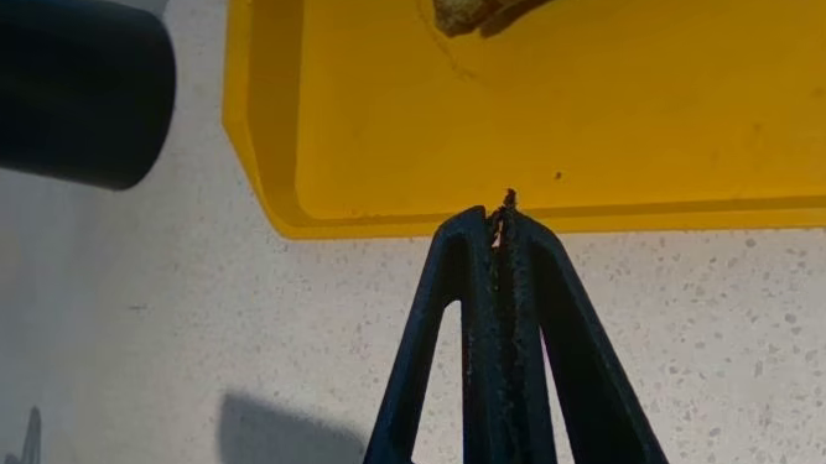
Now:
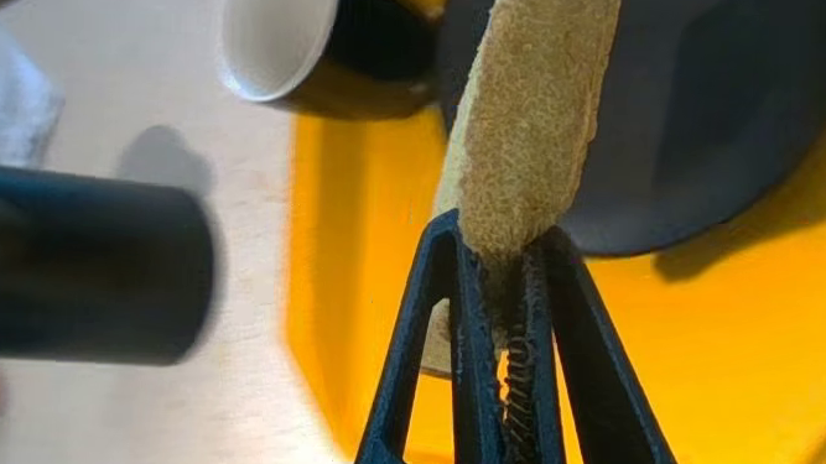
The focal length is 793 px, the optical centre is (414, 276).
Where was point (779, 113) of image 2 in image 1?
out of view
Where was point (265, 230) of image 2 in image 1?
[215, 35]
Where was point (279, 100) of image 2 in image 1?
out of view
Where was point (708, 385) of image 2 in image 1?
[626, 92]
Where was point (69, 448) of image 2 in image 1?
[37, 291]
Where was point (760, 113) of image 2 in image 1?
out of view
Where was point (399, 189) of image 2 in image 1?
out of view
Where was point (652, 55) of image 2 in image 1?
out of view
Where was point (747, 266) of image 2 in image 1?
out of view
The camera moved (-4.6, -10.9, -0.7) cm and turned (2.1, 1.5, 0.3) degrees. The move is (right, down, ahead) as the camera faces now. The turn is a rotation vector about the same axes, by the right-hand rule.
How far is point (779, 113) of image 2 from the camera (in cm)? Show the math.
Match in image 1: out of view, so can't triangulate
Depth by eye ≈ 30.3 cm
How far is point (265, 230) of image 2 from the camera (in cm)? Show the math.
Match in image 1: (215, 35)
Lens distortion: small
With the camera's turn undone = (215, 35) rotated by (-2.1, -1.5, -0.3) degrees = (194, 66)
Disparity in y = 66 − 230 = -164 px
Pixels from centre = 66 − 276 = -210 px
Depth = (focal length × move down − pixels from centre × move ahead) / disparity = (793 × (-10.9) − (-210) × (-0.7)) / (-164) = (-8643.7 − 147) / (-164) = -8790.7 / (-164) = 53.6 cm
